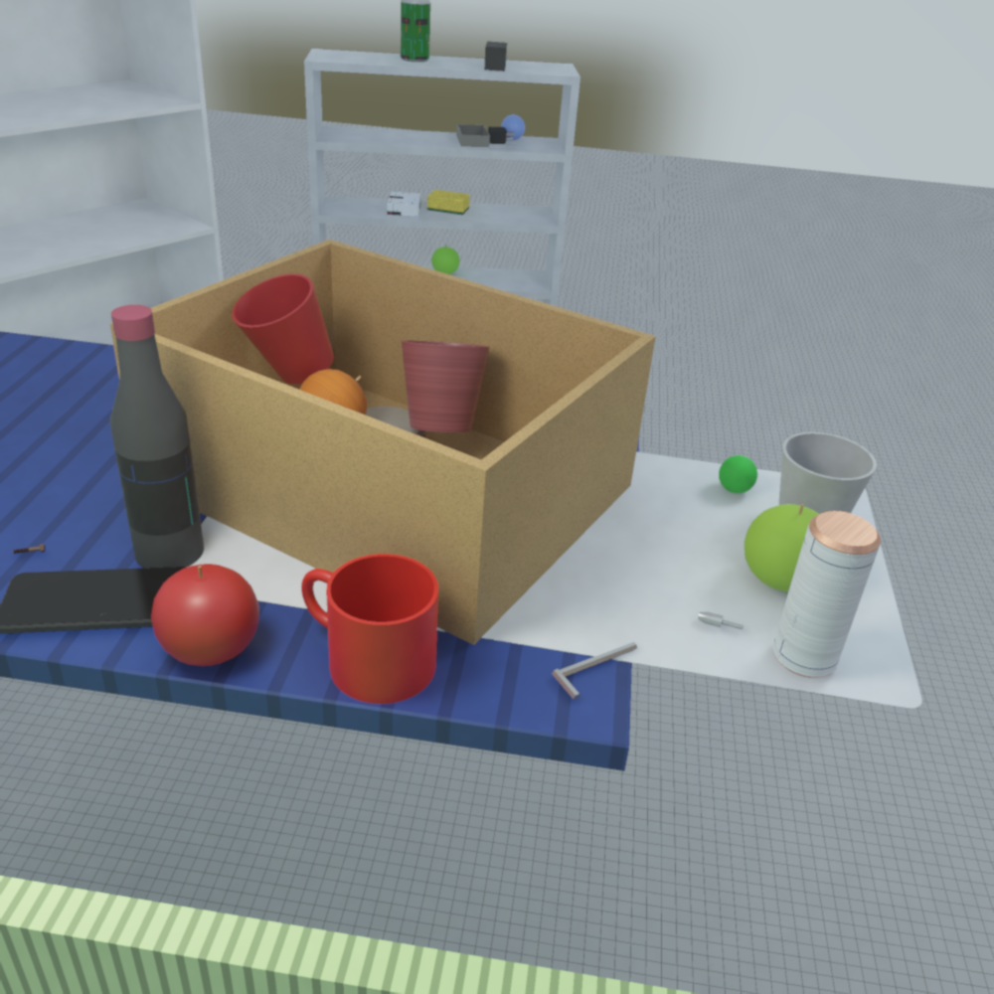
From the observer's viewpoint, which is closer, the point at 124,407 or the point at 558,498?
the point at 124,407

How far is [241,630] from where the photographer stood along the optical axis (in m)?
0.729

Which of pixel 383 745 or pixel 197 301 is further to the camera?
pixel 383 745

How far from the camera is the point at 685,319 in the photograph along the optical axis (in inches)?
126.87

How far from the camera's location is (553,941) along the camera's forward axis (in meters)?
1.352

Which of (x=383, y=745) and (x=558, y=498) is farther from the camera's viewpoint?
(x=383, y=745)

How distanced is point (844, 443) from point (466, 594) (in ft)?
1.416

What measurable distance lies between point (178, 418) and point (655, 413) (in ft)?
6.602

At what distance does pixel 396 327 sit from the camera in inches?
42.17

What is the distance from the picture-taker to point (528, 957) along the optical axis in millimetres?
1330

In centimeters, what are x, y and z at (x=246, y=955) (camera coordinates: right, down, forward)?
(-9.9, 18.1, 38.1)

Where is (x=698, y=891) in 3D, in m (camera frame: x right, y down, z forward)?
(0.299, 0.586, 1.433)

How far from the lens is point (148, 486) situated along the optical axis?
795 mm

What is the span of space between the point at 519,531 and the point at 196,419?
0.309 m

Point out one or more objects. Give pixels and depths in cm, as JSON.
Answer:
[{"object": "cup", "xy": [442, 384], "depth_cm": 94.5}]

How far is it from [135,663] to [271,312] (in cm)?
40.3

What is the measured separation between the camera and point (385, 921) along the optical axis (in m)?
1.361

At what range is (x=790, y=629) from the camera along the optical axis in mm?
771
